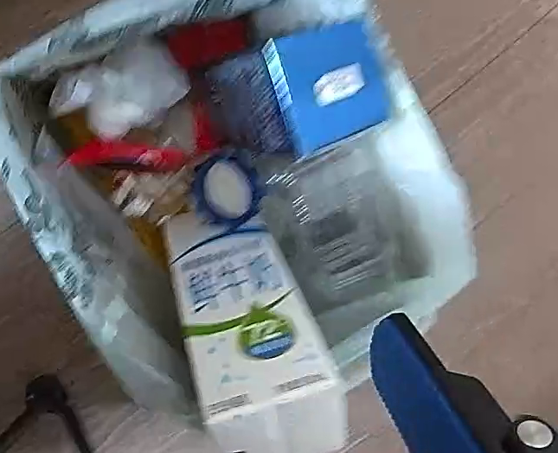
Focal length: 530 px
Estimate the camera's range to point x=554, y=87. Answer in cm.
Answer: 59.0
Looking at this photo, what's the depth of point x=399, y=348 in cm?
Answer: 11.1
How much more distant than point x=53, y=397 is point x=451, y=319 in cm?
Answer: 13.3
distance from camera to point x=384, y=76 in cm?
Answer: 27.5
Can you estimate how far point x=451, y=319 is from point x=181, y=143 in cm?
Answer: 38.7
Point x=181, y=143 and point x=104, y=59: which one is nearer to the camera?
Answer: point x=104, y=59
Distance from point x=399, y=348 to point x=104, y=59 in cm?
Answer: 26.4
What's the distance between point x=384, y=76 and point x=554, y=87 in cm?
Answer: 43.8
